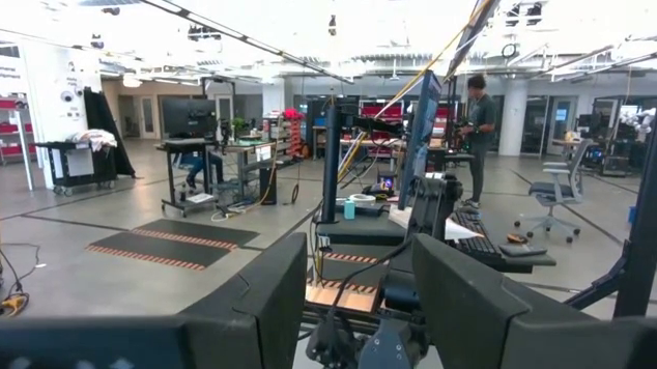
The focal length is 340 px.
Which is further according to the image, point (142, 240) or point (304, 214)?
point (304, 214)

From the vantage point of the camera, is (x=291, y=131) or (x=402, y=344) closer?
(x=402, y=344)

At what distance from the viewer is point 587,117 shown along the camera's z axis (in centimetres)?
474.4

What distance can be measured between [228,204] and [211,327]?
4344 millimetres

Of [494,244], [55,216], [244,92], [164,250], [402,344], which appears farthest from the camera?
[244,92]

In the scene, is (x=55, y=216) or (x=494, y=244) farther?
(x=55, y=216)

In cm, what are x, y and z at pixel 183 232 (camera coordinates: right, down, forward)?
(-152.4, 50.8, 352.4)

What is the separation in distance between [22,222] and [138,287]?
2295 mm

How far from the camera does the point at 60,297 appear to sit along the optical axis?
235.4 cm

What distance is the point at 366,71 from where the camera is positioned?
4.816m

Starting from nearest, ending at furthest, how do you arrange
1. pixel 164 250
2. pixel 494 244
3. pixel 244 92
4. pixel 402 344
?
pixel 402 344 → pixel 494 244 → pixel 164 250 → pixel 244 92

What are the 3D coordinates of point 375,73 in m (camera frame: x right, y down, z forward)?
(0.678, -1.603, 4.842)

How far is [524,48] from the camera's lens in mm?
4341

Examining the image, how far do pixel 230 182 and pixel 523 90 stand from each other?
4.294 metres

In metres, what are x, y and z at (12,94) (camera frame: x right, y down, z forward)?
(-4.046, -1.149, 4.298)

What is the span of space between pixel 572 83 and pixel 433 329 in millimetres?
5934

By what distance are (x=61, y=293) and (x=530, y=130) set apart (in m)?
5.725

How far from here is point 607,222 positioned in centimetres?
378.2

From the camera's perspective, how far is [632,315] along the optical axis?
2.013ft

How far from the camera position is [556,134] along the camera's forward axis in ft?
15.883

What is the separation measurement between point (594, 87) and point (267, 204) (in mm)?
4849

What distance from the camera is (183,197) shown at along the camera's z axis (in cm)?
410.8

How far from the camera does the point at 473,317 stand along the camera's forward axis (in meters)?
0.069
